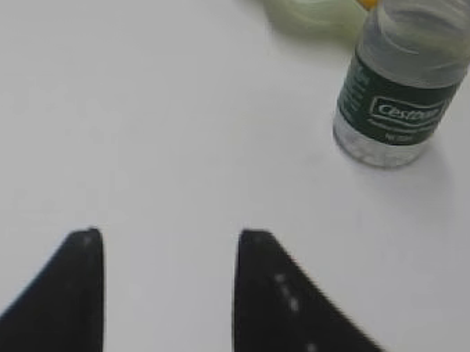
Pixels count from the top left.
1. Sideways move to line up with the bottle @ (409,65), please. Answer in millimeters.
138 millimeters to the right.
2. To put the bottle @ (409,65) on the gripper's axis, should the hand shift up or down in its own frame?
Down.
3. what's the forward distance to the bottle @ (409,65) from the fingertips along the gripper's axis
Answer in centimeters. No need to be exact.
Roughly 26 centimeters.
